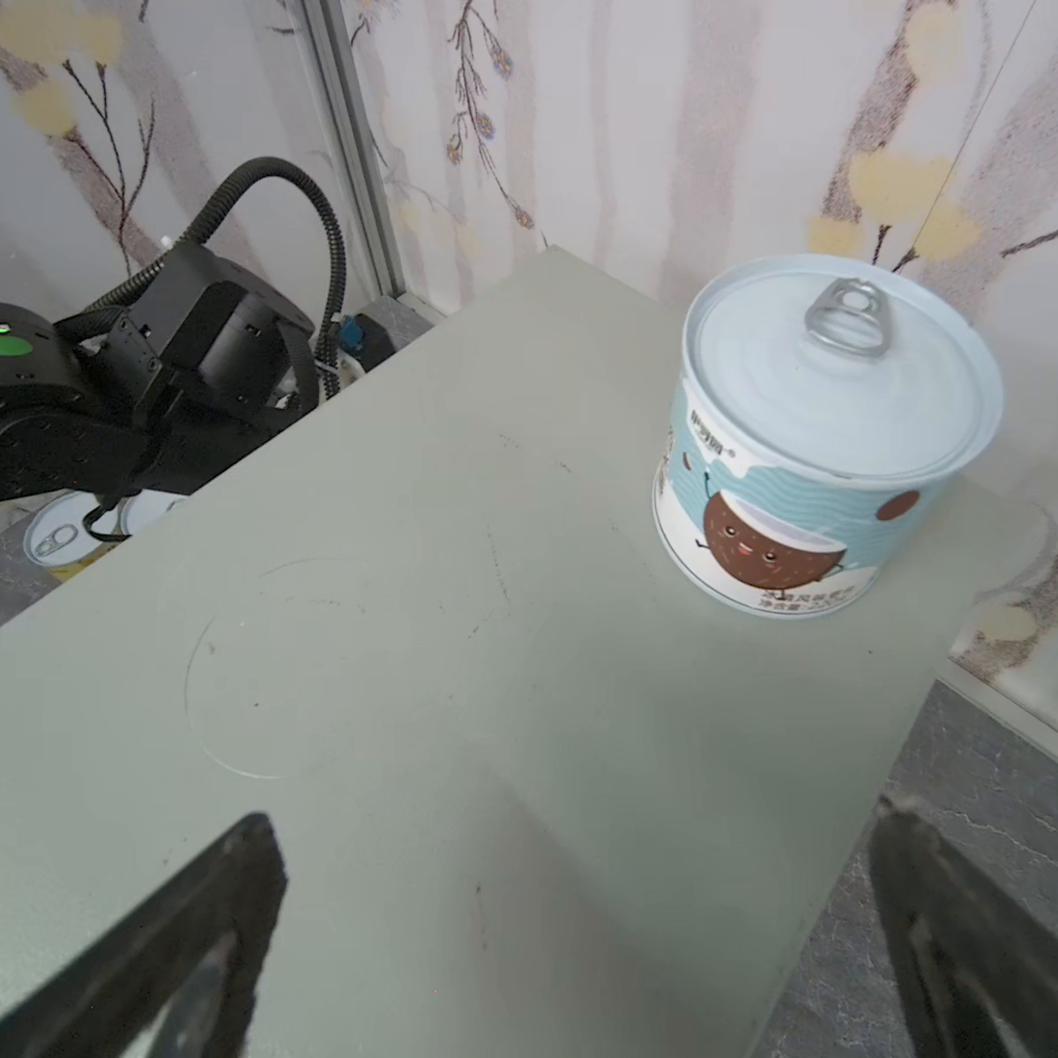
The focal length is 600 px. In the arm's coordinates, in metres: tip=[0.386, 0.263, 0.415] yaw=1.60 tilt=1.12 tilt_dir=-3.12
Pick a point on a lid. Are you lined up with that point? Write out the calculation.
Lid: at (837, 365)
Going straight down, the gripper lands at: (565, 897)
Offset right in the picture ≈ 0.067 m
Offset up in the picture ≈ 0.098 m
Picture right, in the arm's axes = (cos(yaw), sin(yaw)) = (cos(1.60), sin(1.60)) = (-0.029, 1.000)
Picture up, in the arm's axes = (-sin(yaw), cos(yaw)) = (-1.000, -0.029)
Move = offset right * picture right + offset up * picture up = 0.067 * (-0.029, 1.000) + 0.098 * (-1.000, -0.029) = (-0.100, 0.064) m
Target = tip + move = (0.386, 0.263) + (-0.100, 0.064) = (0.286, 0.327) m
Distance to move = sqrt((-0.100)^2 + 0.064^2) = 0.119 m
Lined up (within 0.02 m)? 0.119 >= 0.02, so no
